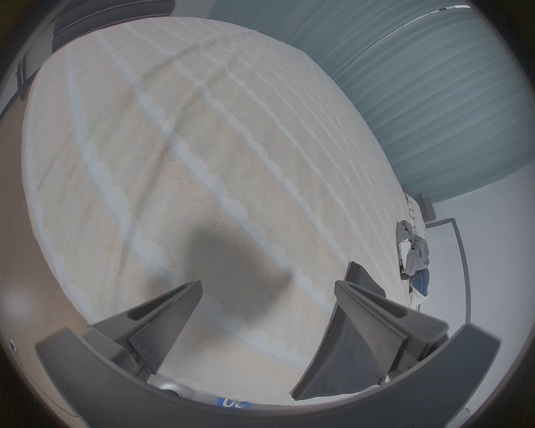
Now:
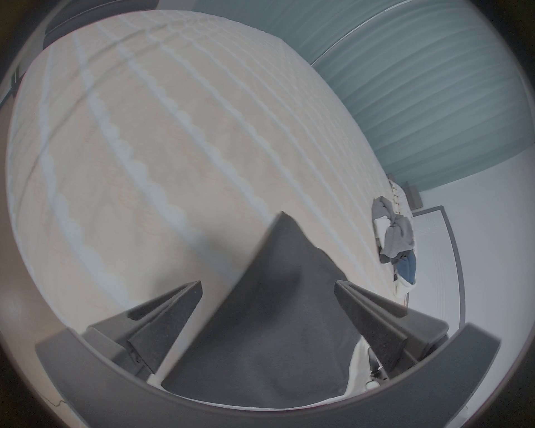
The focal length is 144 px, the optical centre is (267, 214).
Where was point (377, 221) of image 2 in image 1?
[401, 244]
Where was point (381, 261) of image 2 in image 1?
[402, 278]
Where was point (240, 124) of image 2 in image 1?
[325, 185]
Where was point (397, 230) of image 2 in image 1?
[417, 252]
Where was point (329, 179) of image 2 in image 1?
[373, 218]
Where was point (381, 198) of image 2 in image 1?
[403, 222]
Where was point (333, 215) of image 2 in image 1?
[376, 250]
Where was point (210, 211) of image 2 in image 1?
[324, 271]
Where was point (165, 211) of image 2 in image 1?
[303, 280]
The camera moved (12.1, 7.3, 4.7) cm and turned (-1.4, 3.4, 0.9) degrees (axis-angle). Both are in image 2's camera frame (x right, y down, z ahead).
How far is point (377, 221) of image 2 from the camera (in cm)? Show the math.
In image 1: (401, 244)
Lens distortion: too large to triangulate
Depth by eye ≈ 39.4 cm
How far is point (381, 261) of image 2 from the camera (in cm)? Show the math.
In image 1: (402, 278)
Lens distortion: too large to triangulate
Depth by eye ≈ 39.4 cm
